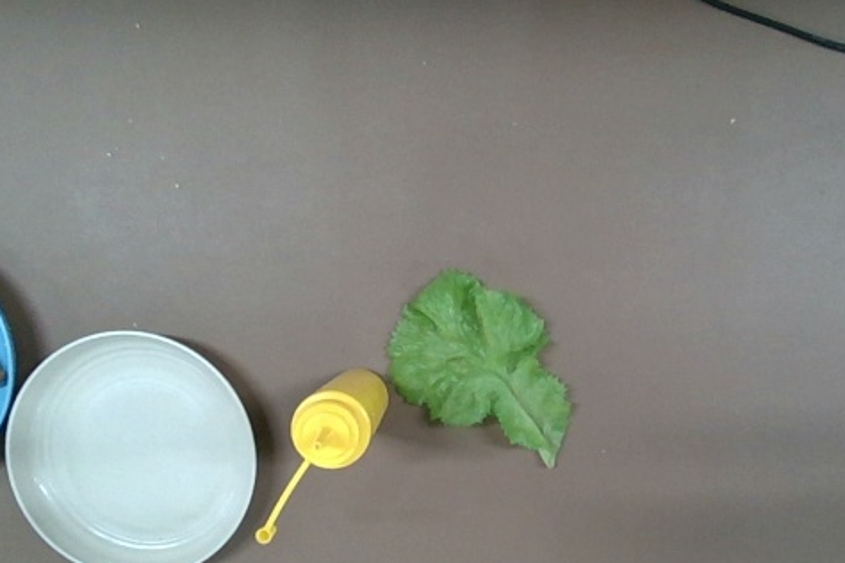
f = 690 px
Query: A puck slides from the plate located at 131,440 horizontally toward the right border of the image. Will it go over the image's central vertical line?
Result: yes
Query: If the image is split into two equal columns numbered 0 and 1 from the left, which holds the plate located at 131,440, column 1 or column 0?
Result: column 0
